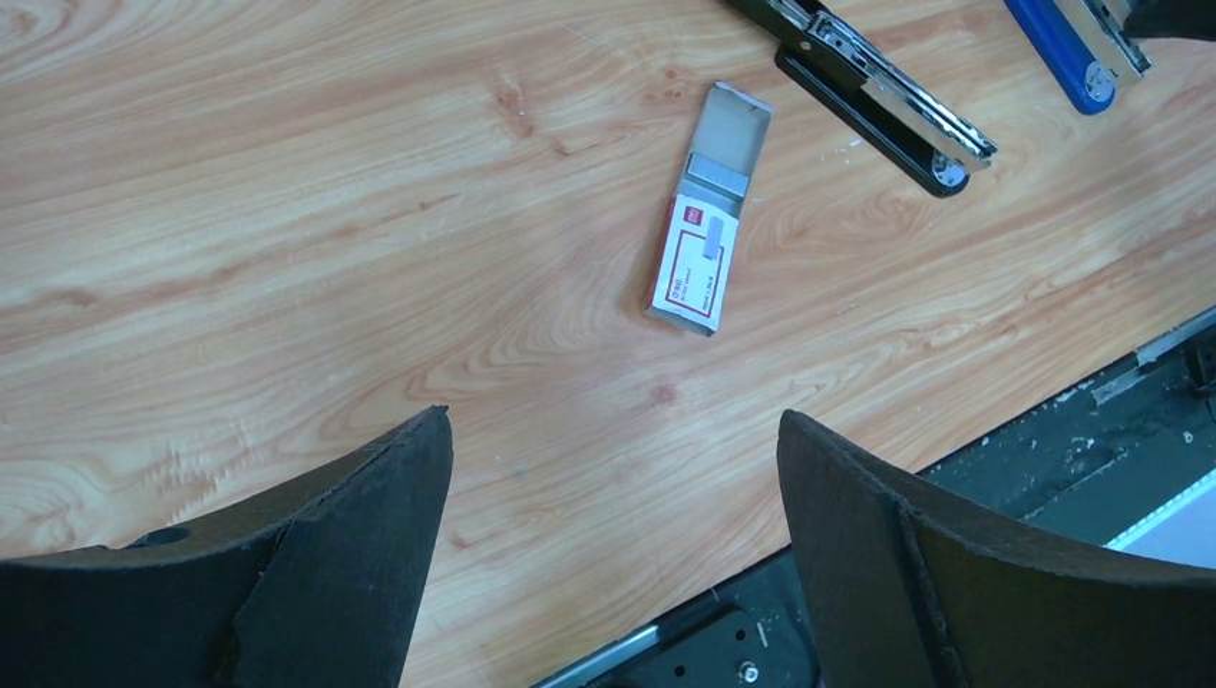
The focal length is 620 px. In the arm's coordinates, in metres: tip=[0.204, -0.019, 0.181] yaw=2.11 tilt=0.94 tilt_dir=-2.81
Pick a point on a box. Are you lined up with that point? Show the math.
Box: pixel (732, 125)
Where the gripper would land, going straight down: (520, 388)
Error right in the image ≈ 0.115 m
Error up in the image ≈ 0.148 m
Image right, in the arm's axes = (cos(yaw), sin(yaw)) = (cos(2.11), sin(2.11)) = (-0.513, 0.858)
Image up, in the arm's axes = (-sin(yaw), cos(yaw)) = (-0.858, -0.513)
Move = error right × image right + error up × image up = 0.115 × (-0.513, 0.858) + 0.148 × (-0.858, -0.513) = (-0.186, 0.023) m
Target = tip + move = (0.204, -0.019) + (-0.186, 0.023) = (0.018, 0.004) m
Length of the move = √((-0.186)² + 0.023²) = 0.187 m
Lined up (within 0.02 m)? 0.187 ≥ 0.02, so no
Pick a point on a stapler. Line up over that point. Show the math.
Stapler: pixel (931, 142)
Where the gripper would land, going straight down: (520, 388)
Error right in the image ≈ 0.245 m
Error up in the image ≈ 0.150 m
Image right, in the arm's axes = (cos(yaw), sin(yaw)) = (cos(2.11), sin(2.11)) = (-0.513, 0.858)
Image up, in the arm's axes = (-sin(yaw), cos(yaw)) = (-0.858, -0.513)
Move = error right × image right + error up × image up = 0.245 × (-0.513, 0.858) + 0.150 × (-0.858, -0.513) = (-0.254, 0.133) m
Target = tip + move = (0.204, -0.019) + (-0.254, 0.133) = (-0.050, 0.114) m
Length of the move = √((-0.254)² + 0.133²) = 0.287 m
Lined up before moving (within 0.02 m)? 0.287 ≥ 0.02, so no
